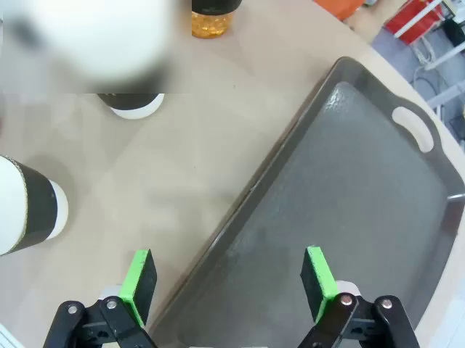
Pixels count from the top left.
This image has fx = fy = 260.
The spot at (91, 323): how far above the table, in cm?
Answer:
15.7 cm
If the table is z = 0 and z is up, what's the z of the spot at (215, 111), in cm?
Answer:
0.0 cm
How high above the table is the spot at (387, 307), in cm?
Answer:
17.5 cm
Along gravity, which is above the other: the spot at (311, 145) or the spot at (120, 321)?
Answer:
the spot at (120, 321)
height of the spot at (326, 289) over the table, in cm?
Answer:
15.5 cm
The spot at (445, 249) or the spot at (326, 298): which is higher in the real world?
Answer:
the spot at (326, 298)
